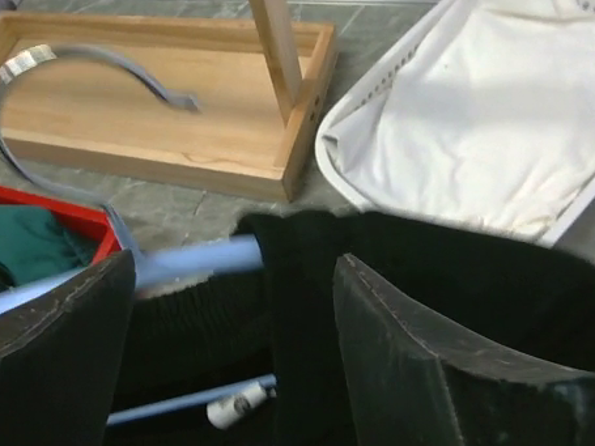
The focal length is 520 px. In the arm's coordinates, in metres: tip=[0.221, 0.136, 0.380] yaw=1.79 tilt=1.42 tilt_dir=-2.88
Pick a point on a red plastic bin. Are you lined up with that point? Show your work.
Red plastic bin: pixel (89, 223)
Where the gripper would land if it went straight down: (346, 419)
Error right in the picture ≈ -0.256 m
Error up in the picture ≈ 0.203 m
Picture right, in the arm's axes = (cos(yaw), sin(yaw)) = (cos(1.79), sin(1.79)) = (-0.217, 0.976)
Picture up, in the arm's axes = (-sin(yaw), cos(yaw)) = (-0.976, -0.217)
Move = error right × picture right + error up × picture up = -0.256 × (-0.217, 0.976) + 0.203 × (-0.976, -0.217) = (-0.143, -0.294) m
Target = tip + move = (0.221, 0.136) + (-0.143, -0.294) = (0.078, -0.158) m
Distance to move = √((-0.143)² + (-0.294)²) = 0.327 m
Lined up (within 0.02 m)? 0.327 ≥ 0.02, so no
